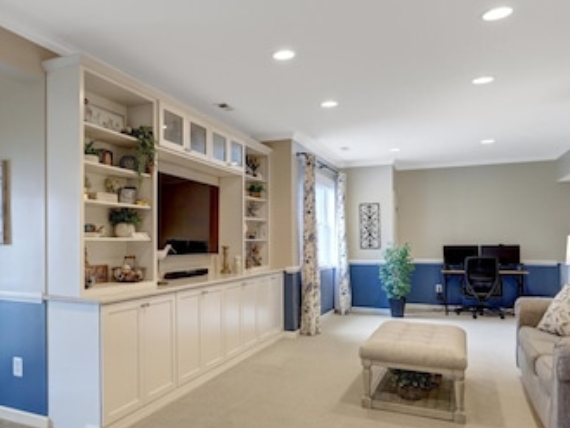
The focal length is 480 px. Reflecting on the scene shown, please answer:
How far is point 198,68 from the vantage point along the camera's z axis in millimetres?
3599

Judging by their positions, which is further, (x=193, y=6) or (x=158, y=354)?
(x=158, y=354)

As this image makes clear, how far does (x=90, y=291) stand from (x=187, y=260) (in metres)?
1.67

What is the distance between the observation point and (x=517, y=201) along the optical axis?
28.8 ft

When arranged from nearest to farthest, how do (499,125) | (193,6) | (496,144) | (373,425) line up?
1. (193,6)
2. (373,425)
3. (499,125)
4. (496,144)

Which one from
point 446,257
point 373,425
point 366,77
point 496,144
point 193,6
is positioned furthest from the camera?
point 446,257

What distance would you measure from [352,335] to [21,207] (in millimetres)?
4631

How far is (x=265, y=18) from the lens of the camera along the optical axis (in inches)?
115

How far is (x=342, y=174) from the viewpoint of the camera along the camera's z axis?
337 inches

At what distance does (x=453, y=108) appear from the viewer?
5216 mm

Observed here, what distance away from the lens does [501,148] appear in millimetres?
7657

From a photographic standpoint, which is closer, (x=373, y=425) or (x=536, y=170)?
(x=373, y=425)

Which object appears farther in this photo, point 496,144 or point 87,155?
point 496,144

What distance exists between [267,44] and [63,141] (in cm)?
147

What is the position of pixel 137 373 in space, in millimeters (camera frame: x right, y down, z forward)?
(-1017, 1097, 3086)

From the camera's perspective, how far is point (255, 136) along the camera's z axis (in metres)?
5.98

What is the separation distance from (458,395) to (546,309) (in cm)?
161

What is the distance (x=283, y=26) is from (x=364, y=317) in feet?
19.2

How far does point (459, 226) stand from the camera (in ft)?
29.3

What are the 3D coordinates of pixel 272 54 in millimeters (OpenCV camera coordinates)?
(-121, -1090, 3482)

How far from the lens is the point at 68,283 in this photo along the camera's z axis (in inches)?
110

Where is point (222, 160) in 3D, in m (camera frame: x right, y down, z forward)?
(-0.68, -0.54, 4.97)

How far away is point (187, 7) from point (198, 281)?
87.3 inches
